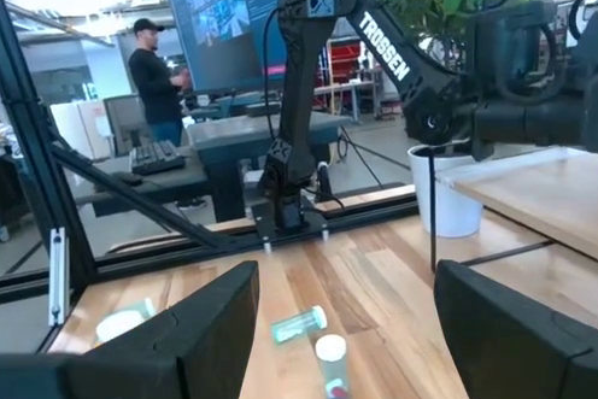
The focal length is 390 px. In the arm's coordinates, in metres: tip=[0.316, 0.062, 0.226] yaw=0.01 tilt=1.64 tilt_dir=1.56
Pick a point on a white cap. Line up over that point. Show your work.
White cap: pixel (329, 346)
Going straight down, the gripper lands: below the picture
Error right in the picture ≈ -0.022 m
Error up in the picture ≈ 0.197 m
Picture right, in the arm's axes = (cos(yaw), sin(yaw)) = (cos(0.01), sin(0.01)) = (1.000, 0.010)
Picture up, in the arm's axes = (-sin(yaw), cos(yaw)) = (-0.010, 1.000)
Move = error right * picture right + error up * picture up = -0.022 * (1.000, 0.010) + 0.197 * (-0.010, 1.000) = (-0.024, 0.197) m
New position = tip + move = (0.316, 0.062) + (-0.024, 0.197) = (0.292, 0.259) m
Distance to move = sqrt((-0.024)^2 + 0.197^2) = 0.198 m
Lined up before the move (within 0.02 m)? 0.198 >= 0.02, so no
